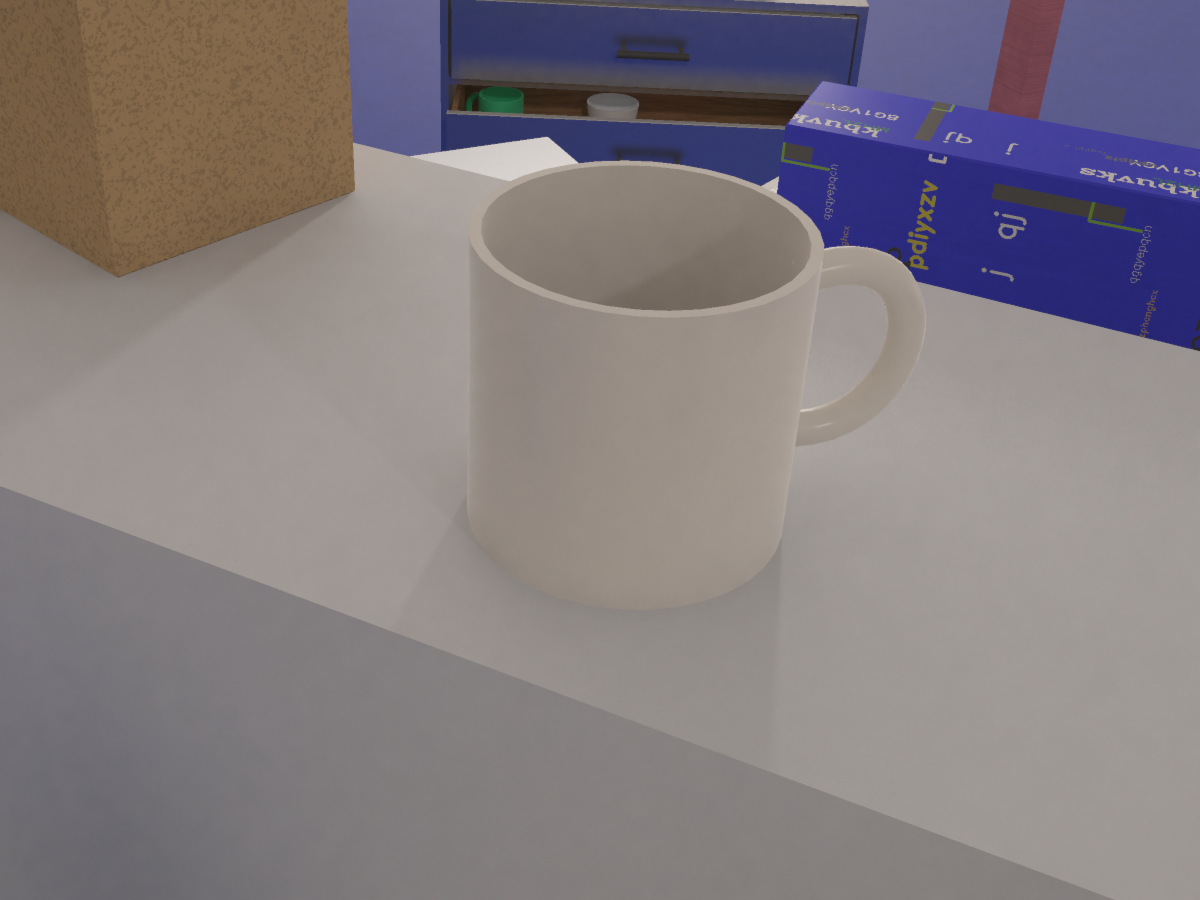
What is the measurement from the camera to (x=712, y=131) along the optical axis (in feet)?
6.814

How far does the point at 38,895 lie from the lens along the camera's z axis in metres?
0.492

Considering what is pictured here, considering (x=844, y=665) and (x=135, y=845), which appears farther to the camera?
(x=135, y=845)

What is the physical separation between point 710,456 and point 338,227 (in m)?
0.235

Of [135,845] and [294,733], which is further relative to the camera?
[135,845]

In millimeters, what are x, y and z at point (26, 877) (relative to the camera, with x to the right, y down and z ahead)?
(-190, 141, 489)

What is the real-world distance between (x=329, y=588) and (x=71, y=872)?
18.5 centimetres

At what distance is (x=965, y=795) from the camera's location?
31.4cm

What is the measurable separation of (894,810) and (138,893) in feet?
0.865

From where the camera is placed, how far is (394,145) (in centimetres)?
327.7

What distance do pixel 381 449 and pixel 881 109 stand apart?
11.12 inches

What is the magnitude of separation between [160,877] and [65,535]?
0.415 feet

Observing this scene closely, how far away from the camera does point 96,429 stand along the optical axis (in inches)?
16.19

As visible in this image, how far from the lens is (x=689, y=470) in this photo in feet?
1.108

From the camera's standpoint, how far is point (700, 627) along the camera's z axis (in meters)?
0.355

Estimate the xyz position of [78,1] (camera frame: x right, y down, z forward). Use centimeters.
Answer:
(-15.3, -13.1, 43.4)

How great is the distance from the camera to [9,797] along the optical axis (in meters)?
0.468

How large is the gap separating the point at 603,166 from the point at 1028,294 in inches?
9.86

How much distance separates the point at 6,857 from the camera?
0.489m

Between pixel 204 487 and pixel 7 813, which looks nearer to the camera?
pixel 204 487

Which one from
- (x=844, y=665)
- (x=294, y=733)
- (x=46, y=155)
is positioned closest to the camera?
(x=844, y=665)

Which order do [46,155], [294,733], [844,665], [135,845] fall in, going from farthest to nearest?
[46,155] > [135,845] > [294,733] > [844,665]

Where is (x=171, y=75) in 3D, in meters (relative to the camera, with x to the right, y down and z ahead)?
(-0.136, -0.119, 0.469)
